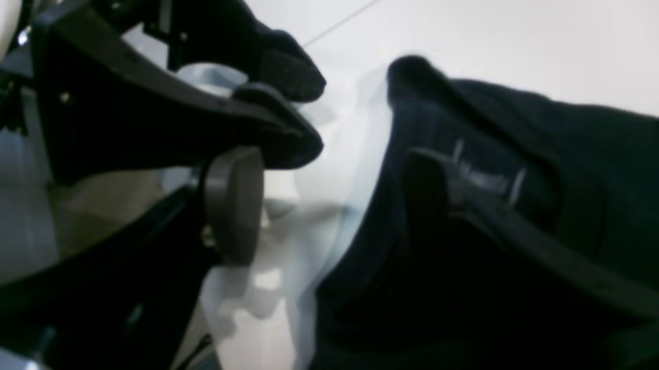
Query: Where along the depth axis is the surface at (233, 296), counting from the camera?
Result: Somewhere near 7.6 in.
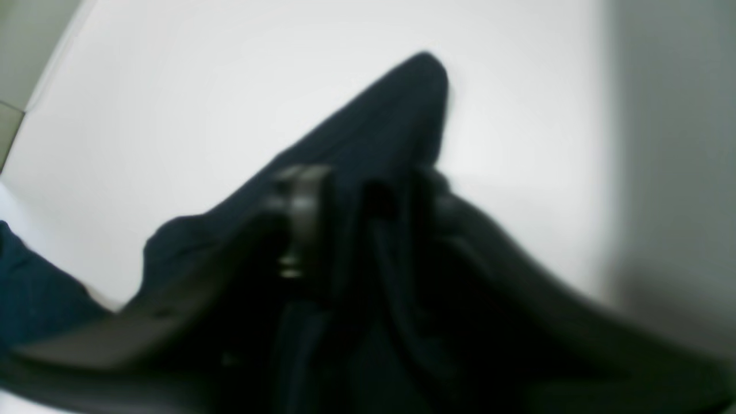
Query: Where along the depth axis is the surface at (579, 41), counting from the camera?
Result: Somewhere near 3.8 in.
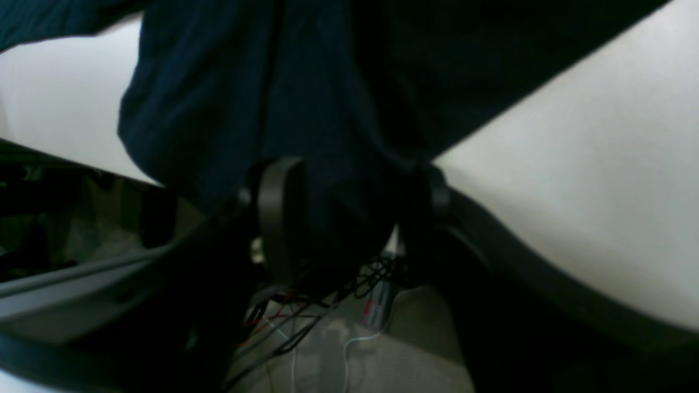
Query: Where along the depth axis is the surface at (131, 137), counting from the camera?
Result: Somewhere near 7.1 in.
